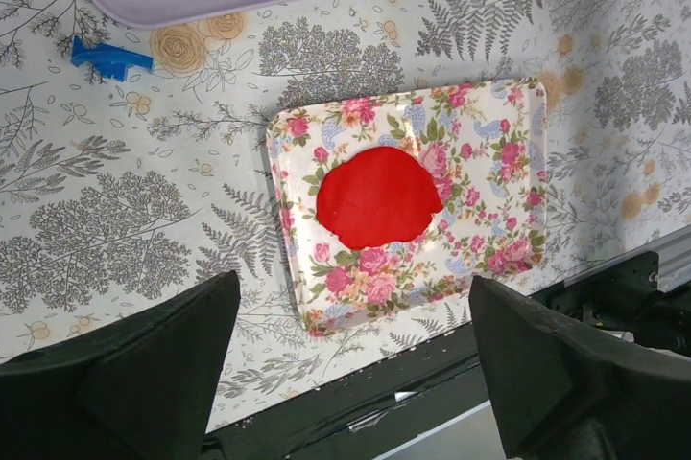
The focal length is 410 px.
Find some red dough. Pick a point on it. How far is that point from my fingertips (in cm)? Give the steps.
Where the fingertips would meet: pixel (352, 286), depth ≈ 14.9 cm
Red dough: pixel (378, 196), depth ≈ 39.4 cm
Forward = object depth − fingertip depth = 39.4 − 14.9 = 24.5 cm
Right of the fingertips ≈ 2.1 cm
Down from the fingertips ≈ -5.4 cm
Total distance = √(forward² + right² + down²) = √(24.5² + 2.1² + (-5.4)²) = 25.2 cm
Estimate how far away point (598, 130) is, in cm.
49.1
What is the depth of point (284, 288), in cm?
38.7
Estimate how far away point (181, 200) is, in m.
0.336
